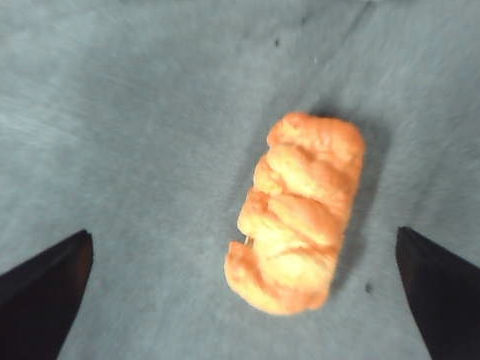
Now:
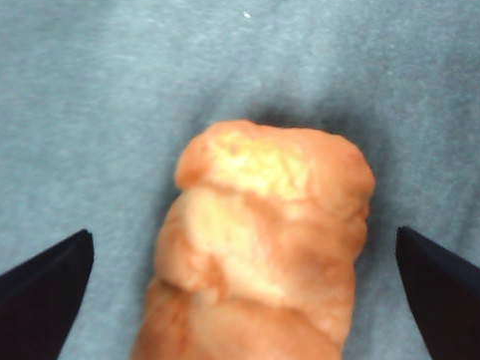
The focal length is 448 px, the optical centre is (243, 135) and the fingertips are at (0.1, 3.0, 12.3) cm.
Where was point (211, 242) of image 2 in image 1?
[280, 167]
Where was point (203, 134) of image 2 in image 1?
[282, 119]
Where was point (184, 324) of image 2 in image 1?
[265, 202]
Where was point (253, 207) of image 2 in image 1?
[301, 152]
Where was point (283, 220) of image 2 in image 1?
[315, 159]
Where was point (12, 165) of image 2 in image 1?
[184, 134]
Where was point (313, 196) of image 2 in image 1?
[331, 149]
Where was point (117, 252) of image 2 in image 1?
[233, 183]
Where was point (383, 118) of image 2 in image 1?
[388, 121]
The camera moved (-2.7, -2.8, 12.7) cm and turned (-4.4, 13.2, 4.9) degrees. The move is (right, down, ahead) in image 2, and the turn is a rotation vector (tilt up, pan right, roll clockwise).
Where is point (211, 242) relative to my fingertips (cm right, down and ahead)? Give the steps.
Same point in image 1: (280, 167)
Lens distortion: small
Without the rotation = (280, 167) rotated by (4.4, -13.2, -4.9) degrees = (177, 134)
Shift in y = 134 - 242 = -108 px
Pixels from centre = 134 - 135 = -1 px
Depth = (focal length * move down - pixels from centre * move ahead) / shift = (448 * (-2.8) - (-1) * 12.7) / (-108) = (-1254.4 - (-12.7)) / (-108) = -1241.7 / (-108) = 11.5 cm
Right of the camera = (x - centre x) * depth / focal length = (211 - 243) * 11.5 / 448 = -0.8 cm
Down from the camera = (y - centre y) * depth / focal length = (242 - 135) * 11.5 / 448 = 2.7 cm
Offset = (right, down, depth) - fingertips = (-0.8, 2.7, 11.5) - (0.1, 3.0, 12.3) = (-0.9, -0.3, -0.8) cm
Between the fingers? yes
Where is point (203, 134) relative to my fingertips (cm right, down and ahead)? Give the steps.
Same point in image 1: (282, 119)
Lens distortion: small
Without the rotation = (282, 119) rotated by (4.4, -13.2, -4.9) degrees = (175, 85)
Shift in y = 85 - 134 = -49 px
Pixels from centre = 85 - 135 = -50 px
Depth = (focal length * move down - pixels from centre * move ahead) / shift = (448 * (-2.8) - (-50) * 12.7) / (-49) = (-1254.4 - (-635)) / (-49) = -619.4 / (-49) = 12.6 cm
Right of the camera = (x - centre x) * depth / focal length = (203 - 243) * 12.6 / 448 = -1.1 cm
Down from the camera = (y - centre y) * depth / focal length = (134 - 135) * 12.6 / 448 = 0.0 cm
Offset = (right, down, depth) - fingertips = (-1.1, 0.0, 12.6) - (0.1, 3.0, 12.3) = (-1.2, -3.0, 0.3) cm
Between the fingers? no
